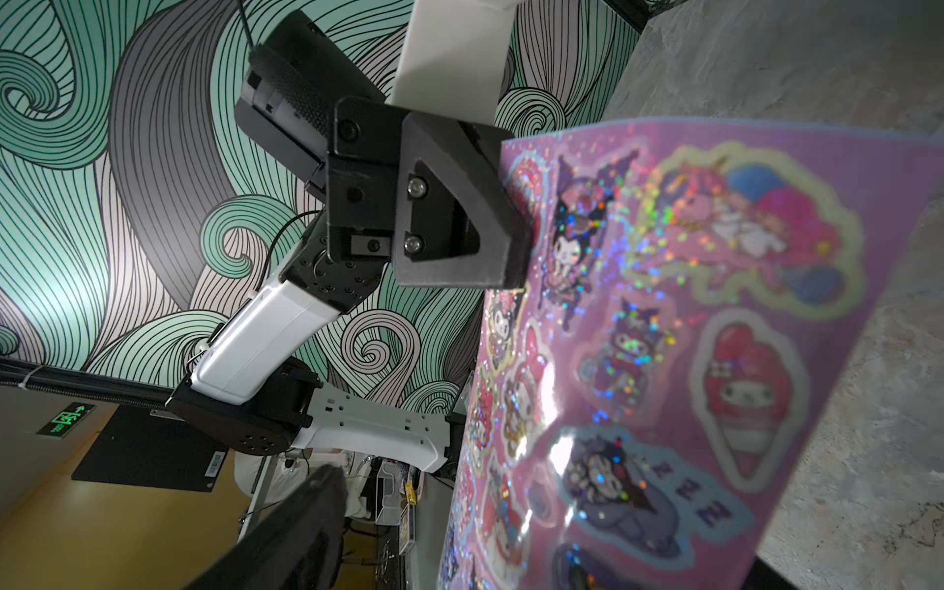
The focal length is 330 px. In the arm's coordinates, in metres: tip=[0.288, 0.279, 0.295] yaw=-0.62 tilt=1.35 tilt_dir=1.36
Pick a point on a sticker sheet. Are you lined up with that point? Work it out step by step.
Sticker sheet: pixel (719, 242)
Going straight down, the gripper lands at: (888, 527)
Gap right in the picture: about 0.079 m, ignoring height (the point only appears left of the landing spot because of the viewpoint)
Gap up in the picture: about 0.020 m
Picture right, in the arm's axes = (cos(yaw), sin(yaw)) = (cos(-0.62), sin(-0.62)) = (0.814, -0.581)
Picture up, in the arm's axes = (-sin(yaw), cos(yaw)) = (0.581, 0.814)
Move = gap right * picture right + gap up * picture up = 0.079 * (0.814, -0.581) + 0.020 * (0.581, 0.814) = (0.076, -0.030) m
New position = tip + move = (0.288, 0.279) + (0.076, -0.030) = (0.364, 0.249) m
Length of the move = sqrt(0.076^2 + (-0.030)^2) = 0.082 m
Lined up (within 0.02 m)? 0.082 >= 0.02, so no
